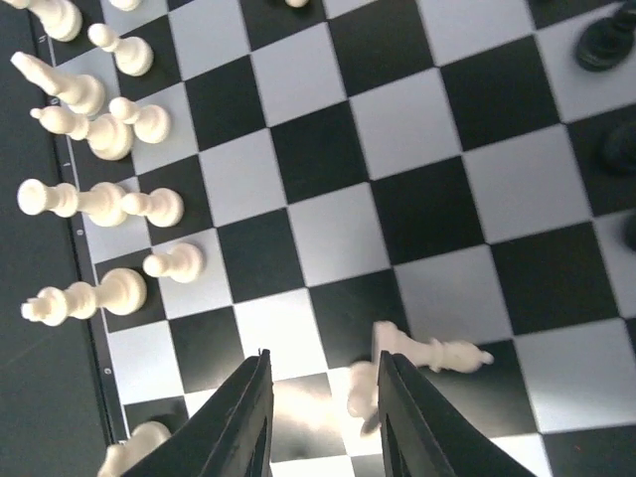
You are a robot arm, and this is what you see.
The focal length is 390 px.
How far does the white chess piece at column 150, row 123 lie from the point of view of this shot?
In this image, the depth of the white chess piece at column 150, row 123 is roughly 6.1 inches.
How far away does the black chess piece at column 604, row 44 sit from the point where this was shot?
The depth of the black chess piece at column 604, row 44 is 4.5 inches.
